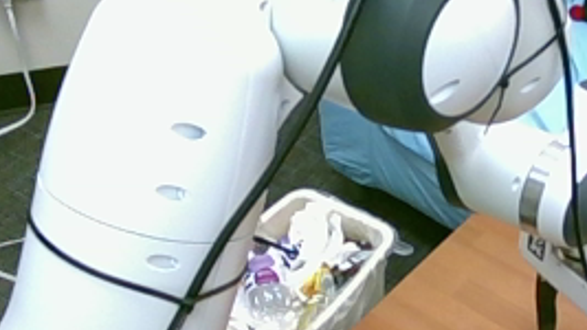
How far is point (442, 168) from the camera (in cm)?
82.6
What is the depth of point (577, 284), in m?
0.947
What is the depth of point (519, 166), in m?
0.792
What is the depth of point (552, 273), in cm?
98.5
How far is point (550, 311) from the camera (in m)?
1.031
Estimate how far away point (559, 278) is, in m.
0.975
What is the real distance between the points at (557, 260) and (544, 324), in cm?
10.7
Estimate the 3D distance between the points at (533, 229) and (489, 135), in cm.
9.8
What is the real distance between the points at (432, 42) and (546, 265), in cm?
61.4
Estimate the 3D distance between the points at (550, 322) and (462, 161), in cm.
30.9
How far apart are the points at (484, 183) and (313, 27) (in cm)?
40.4
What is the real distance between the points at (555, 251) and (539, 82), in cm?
40.4
